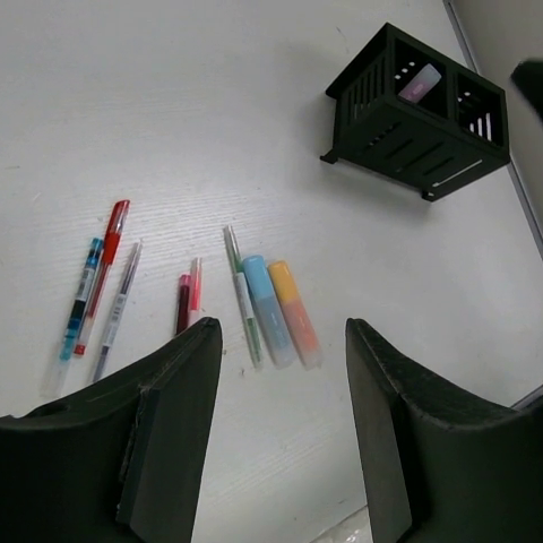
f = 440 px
quick check: the orange highlighter at pixel [300, 327] or the blue pen at pixel [53, 384] closer to cam? Reply in plain English.
Answer: The blue pen is closer to the camera.
So how long's the black compartmented box? Roughly is fine. Reply in plain English.
Answer: It comes to about 222 millimeters.
I want to know how far the blue highlighter at pixel [269, 316] is from the orange highlighter at pixel [300, 327]. Roughly is fine. Reply in plain English.
Answer: ~37 millimeters
distance from the blue pen at pixel [53, 384] to the black compartmented box at pixel [436, 144]? Roughly is fine. Reply in plain English.
Answer: That's roughly 449 millimeters.
Please compare the red pen at pixel [119, 214] and the black compartmented box and say which is nearer to the camera. Reply in plain English.
Answer: The red pen is nearer the lens.
